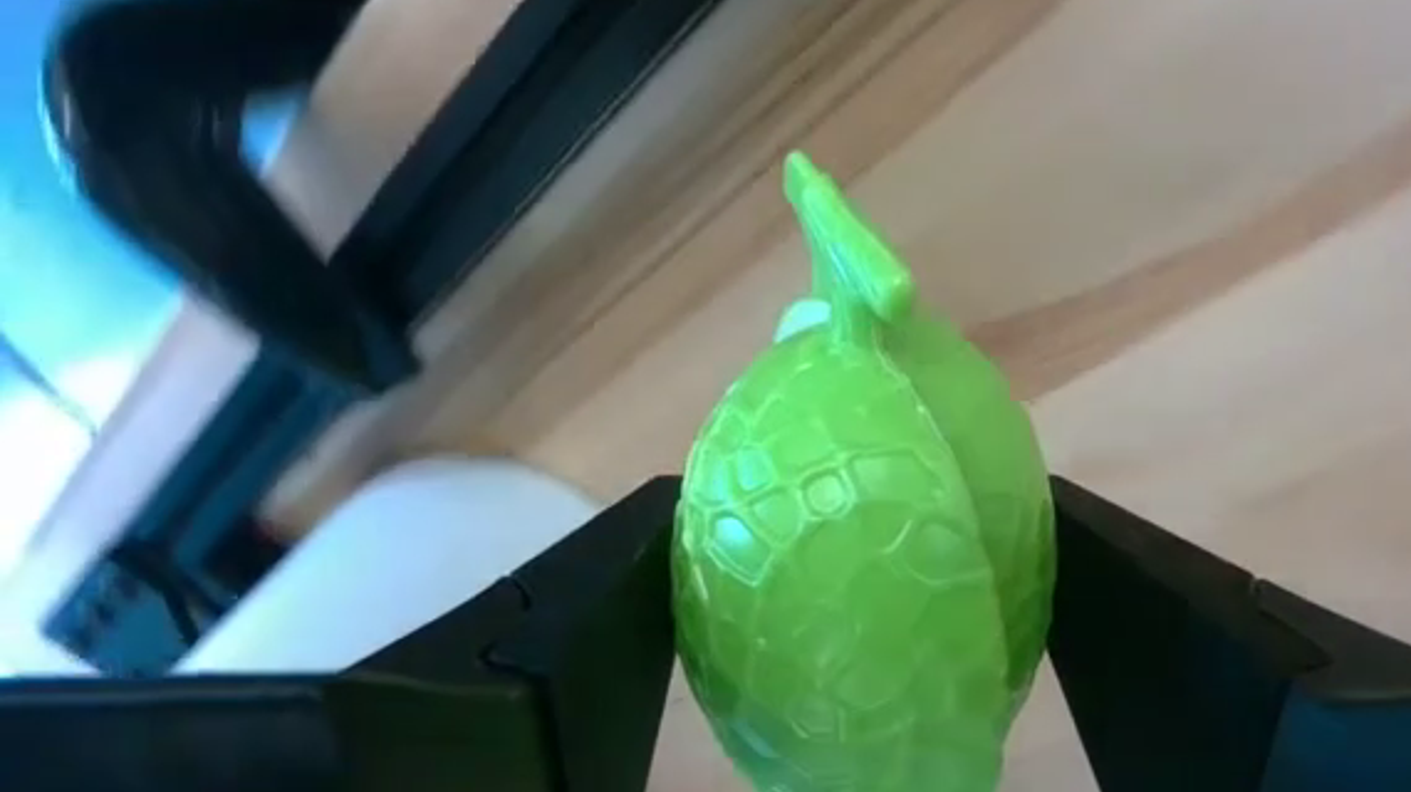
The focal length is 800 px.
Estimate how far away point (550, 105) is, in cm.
13.2
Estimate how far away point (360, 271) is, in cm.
15.0
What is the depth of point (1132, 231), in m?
0.138
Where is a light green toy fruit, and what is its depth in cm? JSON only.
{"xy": [867, 555], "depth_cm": 7.6}
